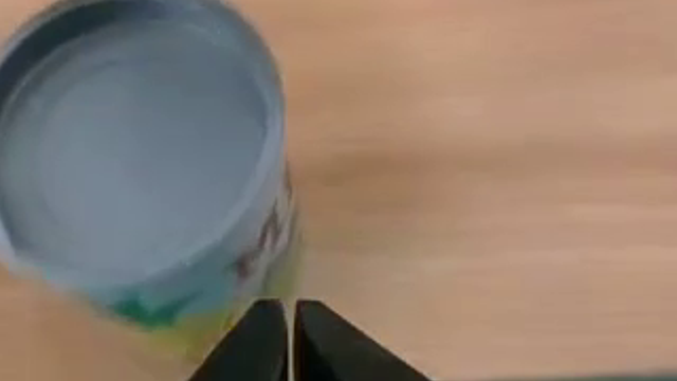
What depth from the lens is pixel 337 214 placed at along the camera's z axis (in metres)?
0.20

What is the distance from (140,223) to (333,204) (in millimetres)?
90

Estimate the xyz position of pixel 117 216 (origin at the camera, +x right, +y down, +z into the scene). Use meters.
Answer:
(-0.041, 0.005, 0.124)

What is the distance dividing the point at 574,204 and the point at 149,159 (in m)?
0.13

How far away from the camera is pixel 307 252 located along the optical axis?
0.20 m

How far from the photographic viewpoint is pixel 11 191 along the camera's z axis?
0.413 feet

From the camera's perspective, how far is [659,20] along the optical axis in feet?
0.76

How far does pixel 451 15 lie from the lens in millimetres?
233

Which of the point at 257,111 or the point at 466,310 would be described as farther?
the point at 466,310

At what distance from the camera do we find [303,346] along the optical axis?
0.296 feet

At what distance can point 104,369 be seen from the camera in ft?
0.61

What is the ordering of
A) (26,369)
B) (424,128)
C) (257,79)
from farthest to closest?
(424,128), (26,369), (257,79)

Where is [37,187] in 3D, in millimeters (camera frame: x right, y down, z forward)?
(-59, -1, 127)

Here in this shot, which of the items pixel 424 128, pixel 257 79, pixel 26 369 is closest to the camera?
pixel 257 79

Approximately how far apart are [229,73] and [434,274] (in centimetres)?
9.2

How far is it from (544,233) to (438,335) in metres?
0.04

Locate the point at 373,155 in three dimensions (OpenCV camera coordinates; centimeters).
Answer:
(1.0, -1.0, 21.2)

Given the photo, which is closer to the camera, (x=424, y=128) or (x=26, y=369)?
(x=26, y=369)

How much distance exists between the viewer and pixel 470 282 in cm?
19.6

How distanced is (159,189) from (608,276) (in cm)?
12.8

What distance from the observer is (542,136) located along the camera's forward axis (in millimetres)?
214

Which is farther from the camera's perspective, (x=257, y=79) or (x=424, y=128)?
(x=424, y=128)

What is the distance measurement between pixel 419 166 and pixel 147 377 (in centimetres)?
10.1
